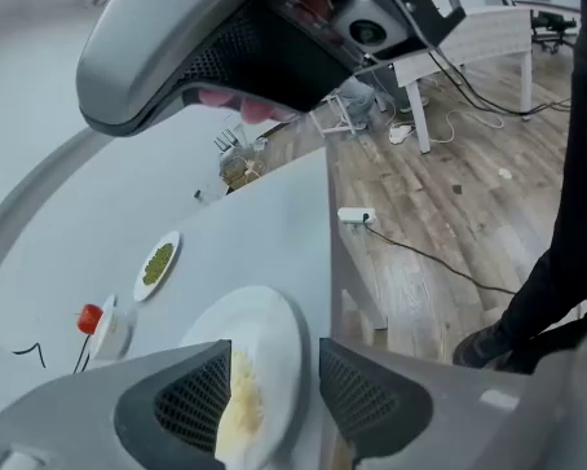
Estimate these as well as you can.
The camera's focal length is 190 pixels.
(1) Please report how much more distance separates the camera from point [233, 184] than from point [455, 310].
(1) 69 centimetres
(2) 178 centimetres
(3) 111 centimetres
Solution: (2) 178 centimetres
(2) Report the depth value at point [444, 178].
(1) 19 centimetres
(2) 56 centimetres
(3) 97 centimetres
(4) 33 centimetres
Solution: (3) 97 centimetres
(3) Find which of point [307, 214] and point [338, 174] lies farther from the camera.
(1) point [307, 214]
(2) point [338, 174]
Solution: (2) point [338, 174]
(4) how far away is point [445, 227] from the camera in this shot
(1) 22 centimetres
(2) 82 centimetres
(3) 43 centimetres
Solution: (2) 82 centimetres
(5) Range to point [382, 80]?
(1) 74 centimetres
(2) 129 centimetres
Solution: (2) 129 centimetres
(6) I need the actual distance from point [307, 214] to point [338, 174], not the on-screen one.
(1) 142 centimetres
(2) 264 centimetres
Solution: (1) 142 centimetres
